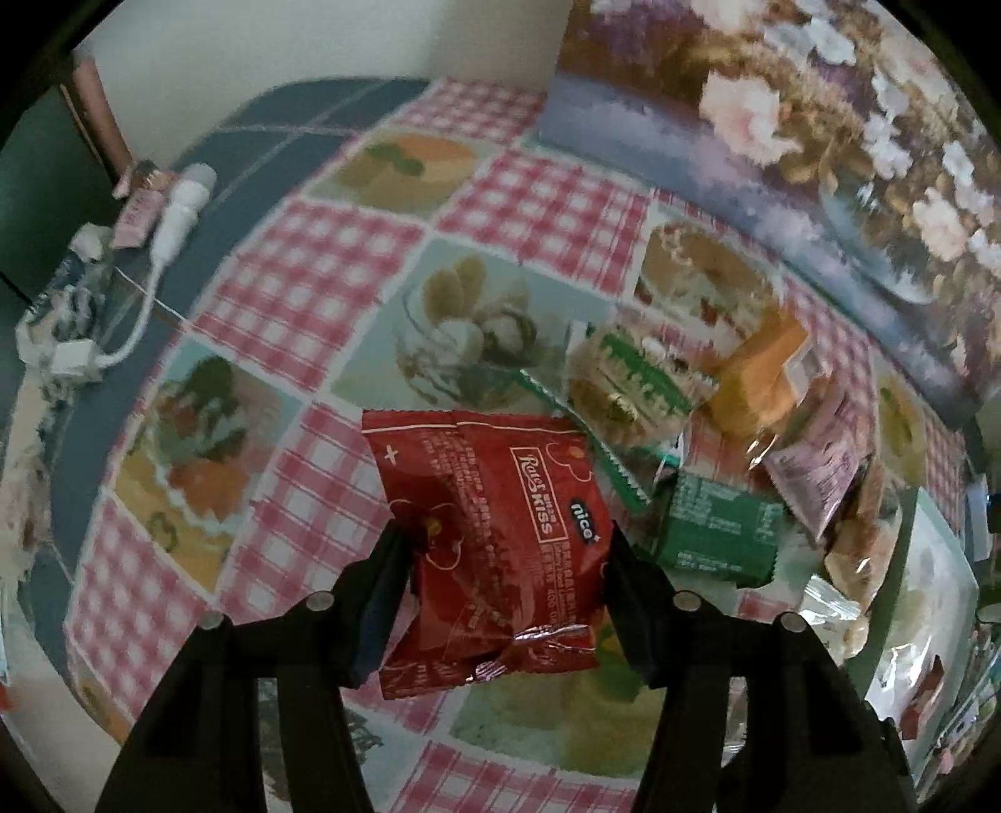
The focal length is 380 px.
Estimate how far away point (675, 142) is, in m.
0.211
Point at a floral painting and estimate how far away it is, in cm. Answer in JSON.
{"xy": [213, 424], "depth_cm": 16.8}
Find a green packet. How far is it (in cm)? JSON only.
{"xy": [724, 531], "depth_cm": 14.4}
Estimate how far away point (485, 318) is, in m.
0.195
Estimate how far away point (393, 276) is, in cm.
20.1
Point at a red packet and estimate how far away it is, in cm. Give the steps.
Pixel: (498, 501)
Edge pixels: (415, 552), (609, 538)
Span in the image = sqrt((609 - 415)^2 + (552 - 538)^2) = 195 px
Actual span: about 5.1 cm
Depth = focal length * actual span / span in the image = 380 * 5.1 / 195 = 9.9 cm
